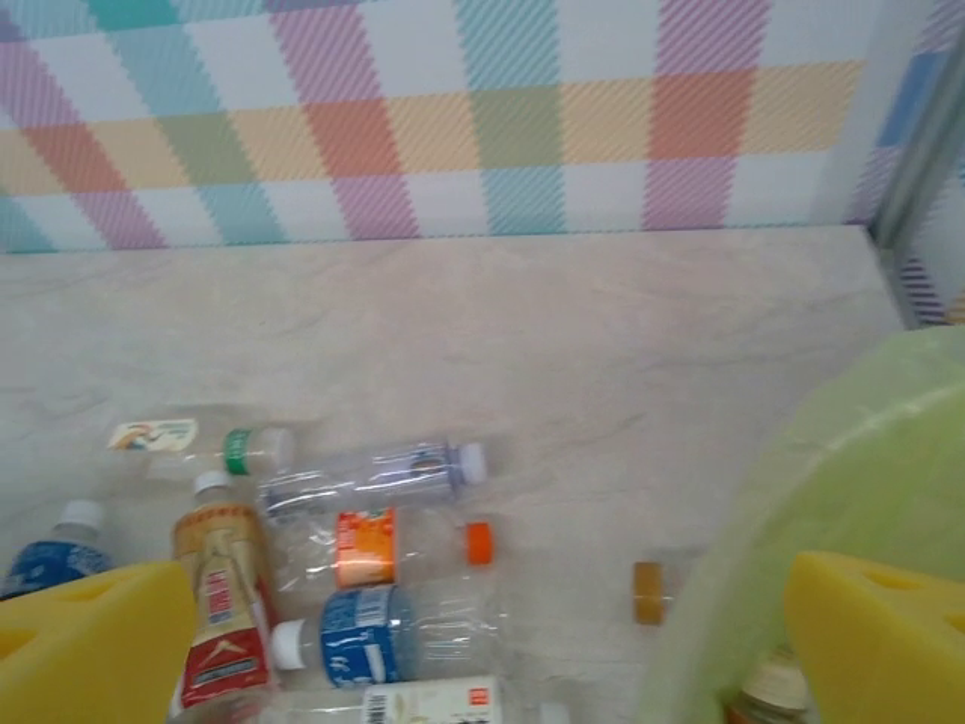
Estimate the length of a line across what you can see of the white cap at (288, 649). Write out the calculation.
True size ≈ 2.9 cm
Edge pixels: (288, 622), (288, 668)
Size in the image = 668 − 622 = 46 px
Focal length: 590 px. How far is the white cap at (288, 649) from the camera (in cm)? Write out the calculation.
Distance = focal length × true size ÷ size in the image = 590 × 2.9 ÷ 46 = 37.2 cm
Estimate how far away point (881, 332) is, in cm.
53.2
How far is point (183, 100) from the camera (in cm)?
61.8
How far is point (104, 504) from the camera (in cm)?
53.3
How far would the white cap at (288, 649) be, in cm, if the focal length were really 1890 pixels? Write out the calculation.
Distance = focal length × true size ÷ size in the image = 1890 × 2.9 ÷ 46 = 119.2 cm
